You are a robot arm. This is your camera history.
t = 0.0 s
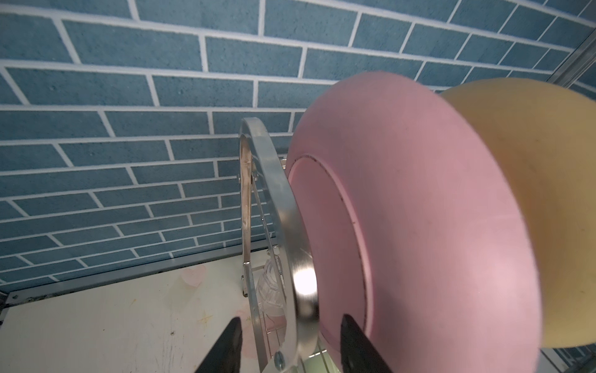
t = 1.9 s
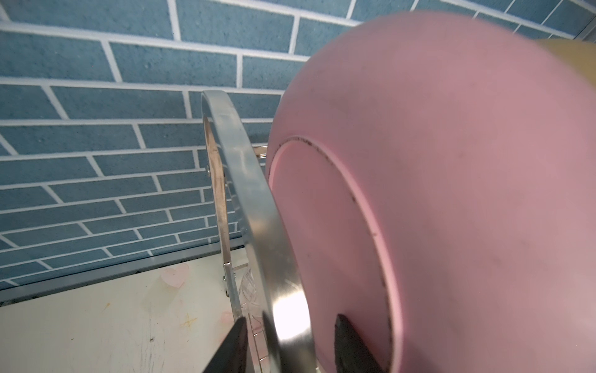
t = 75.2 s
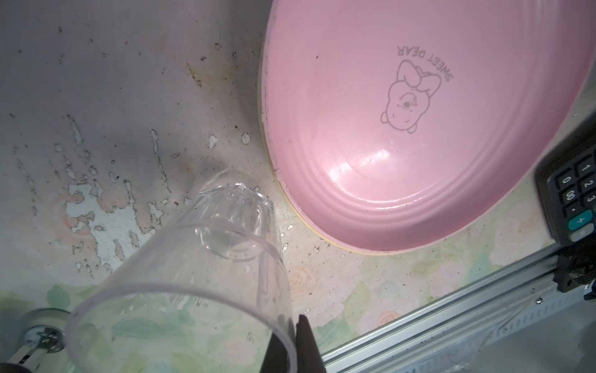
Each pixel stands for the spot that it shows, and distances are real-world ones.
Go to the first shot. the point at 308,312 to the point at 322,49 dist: 302 mm.
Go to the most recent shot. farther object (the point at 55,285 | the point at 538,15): The point at 55,285.
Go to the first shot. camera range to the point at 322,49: 278 mm.
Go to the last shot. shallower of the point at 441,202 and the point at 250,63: The point at 250,63.
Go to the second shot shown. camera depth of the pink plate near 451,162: 51 mm.
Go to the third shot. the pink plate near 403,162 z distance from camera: 157 mm.
